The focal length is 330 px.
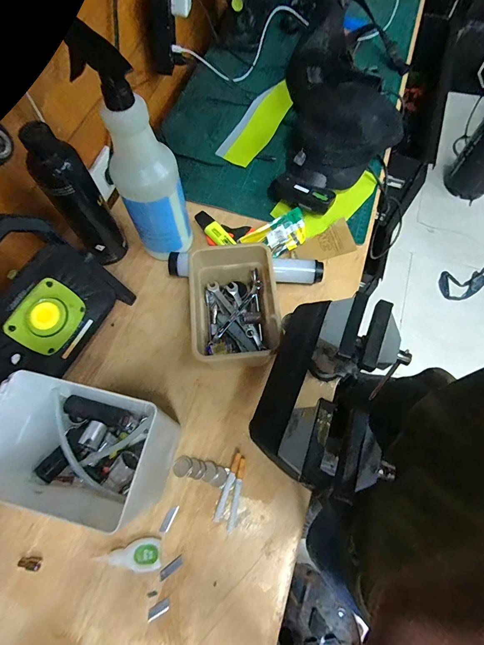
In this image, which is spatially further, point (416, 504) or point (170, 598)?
point (170, 598)

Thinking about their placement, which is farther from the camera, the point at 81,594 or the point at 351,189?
the point at 351,189

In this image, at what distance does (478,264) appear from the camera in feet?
5.109

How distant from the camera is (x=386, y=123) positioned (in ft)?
1.982

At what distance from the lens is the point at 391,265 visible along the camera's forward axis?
4.993 ft

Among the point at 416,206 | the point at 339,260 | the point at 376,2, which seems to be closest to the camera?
the point at 339,260

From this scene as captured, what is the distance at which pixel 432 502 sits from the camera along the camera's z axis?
0.925 feet

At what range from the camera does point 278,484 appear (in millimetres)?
425

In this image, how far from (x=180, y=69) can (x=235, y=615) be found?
2.919 feet

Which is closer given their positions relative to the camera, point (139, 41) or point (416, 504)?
point (416, 504)

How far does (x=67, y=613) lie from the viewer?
0.389 meters

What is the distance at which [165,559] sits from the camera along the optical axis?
1.306 ft

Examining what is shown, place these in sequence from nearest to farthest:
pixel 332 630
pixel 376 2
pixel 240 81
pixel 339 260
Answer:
pixel 339 260 < pixel 240 81 < pixel 376 2 < pixel 332 630

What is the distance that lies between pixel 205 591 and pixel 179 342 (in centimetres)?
31.0

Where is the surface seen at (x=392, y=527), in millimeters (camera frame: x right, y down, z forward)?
(146, 199, 324)

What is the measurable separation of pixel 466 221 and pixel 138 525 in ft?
6.276

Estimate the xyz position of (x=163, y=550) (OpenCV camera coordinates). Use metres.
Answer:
(-0.095, 0.274, 0.402)

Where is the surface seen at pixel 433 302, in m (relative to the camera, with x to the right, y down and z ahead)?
(0.853, -0.090, 1.486)

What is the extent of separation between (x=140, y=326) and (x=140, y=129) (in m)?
0.266

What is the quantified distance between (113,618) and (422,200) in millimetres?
1922

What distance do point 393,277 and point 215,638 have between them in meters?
1.449

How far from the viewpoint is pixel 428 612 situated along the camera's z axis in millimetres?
129

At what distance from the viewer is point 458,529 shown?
0.822ft
